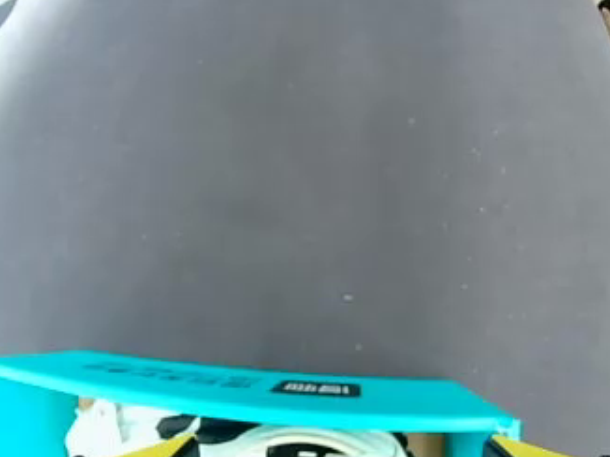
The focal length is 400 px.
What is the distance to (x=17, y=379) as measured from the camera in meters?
0.199

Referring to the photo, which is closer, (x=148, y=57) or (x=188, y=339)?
(x=188, y=339)

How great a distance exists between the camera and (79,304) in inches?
14.07

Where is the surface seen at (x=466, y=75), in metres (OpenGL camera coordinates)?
(0.159, 0.162, -0.361)

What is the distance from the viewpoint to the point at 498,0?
0.384 meters

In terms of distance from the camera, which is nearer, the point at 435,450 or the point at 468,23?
the point at 435,450

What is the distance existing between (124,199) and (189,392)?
24.3 centimetres

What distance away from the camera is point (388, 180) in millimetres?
343

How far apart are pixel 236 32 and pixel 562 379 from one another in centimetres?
48.7

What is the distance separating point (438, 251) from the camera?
12.70 inches

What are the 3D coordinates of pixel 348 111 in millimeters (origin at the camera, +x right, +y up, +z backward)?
(40, 112, -365)

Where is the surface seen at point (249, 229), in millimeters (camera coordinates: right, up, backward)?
(-49, 0, -349)

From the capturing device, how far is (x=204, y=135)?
1.243 feet

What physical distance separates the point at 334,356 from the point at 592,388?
0.247 m

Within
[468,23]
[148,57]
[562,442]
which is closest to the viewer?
[562,442]

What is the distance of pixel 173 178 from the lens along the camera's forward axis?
37.3 centimetres

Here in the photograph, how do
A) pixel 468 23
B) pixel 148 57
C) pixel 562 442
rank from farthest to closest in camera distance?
pixel 148 57, pixel 468 23, pixel 562 442

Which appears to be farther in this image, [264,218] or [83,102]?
[83,102]

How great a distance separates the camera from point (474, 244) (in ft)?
1.050

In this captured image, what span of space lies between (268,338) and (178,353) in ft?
0.282

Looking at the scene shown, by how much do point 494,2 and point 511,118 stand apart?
0.571 ft

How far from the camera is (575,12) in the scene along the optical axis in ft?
1.222

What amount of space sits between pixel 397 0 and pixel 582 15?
0.826ft
